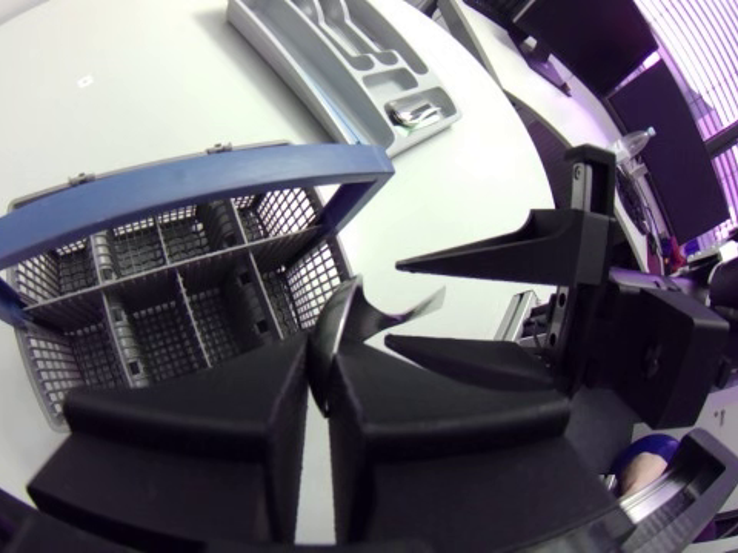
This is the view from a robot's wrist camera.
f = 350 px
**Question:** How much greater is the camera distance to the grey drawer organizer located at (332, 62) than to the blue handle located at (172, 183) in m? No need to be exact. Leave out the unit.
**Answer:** 0.32

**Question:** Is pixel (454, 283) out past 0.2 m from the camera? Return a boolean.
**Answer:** true

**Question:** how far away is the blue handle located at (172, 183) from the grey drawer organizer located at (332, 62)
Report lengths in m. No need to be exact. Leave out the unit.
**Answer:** 0.42

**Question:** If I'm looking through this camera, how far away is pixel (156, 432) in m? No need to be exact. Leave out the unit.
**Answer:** 0.04

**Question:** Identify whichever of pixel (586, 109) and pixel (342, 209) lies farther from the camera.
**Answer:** pixel (586, 109)

